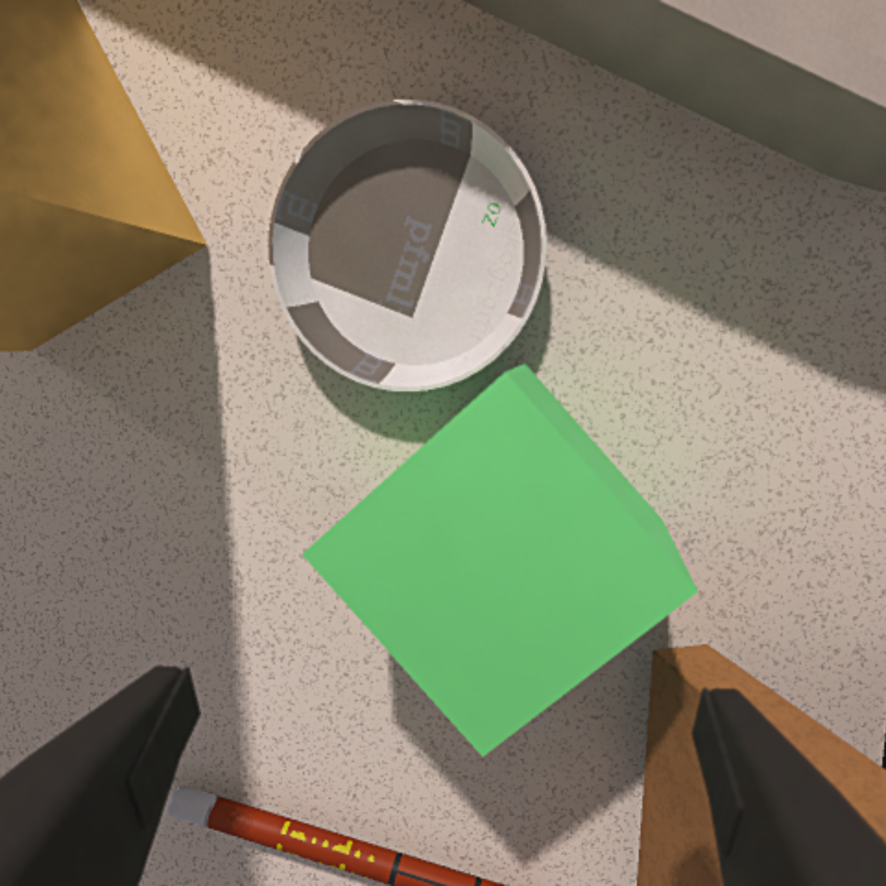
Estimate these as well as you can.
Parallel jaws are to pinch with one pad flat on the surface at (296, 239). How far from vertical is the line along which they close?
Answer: 60 deg
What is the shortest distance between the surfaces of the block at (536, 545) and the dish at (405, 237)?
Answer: 6 mm
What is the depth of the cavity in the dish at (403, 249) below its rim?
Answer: 11 mm
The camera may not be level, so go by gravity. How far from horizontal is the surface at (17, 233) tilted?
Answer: 90 deg
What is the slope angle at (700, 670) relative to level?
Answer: 90 deg
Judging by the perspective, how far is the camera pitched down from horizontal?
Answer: 77 deg
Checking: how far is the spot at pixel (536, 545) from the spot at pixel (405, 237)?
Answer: 92 mm
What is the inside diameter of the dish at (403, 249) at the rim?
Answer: 67 mm
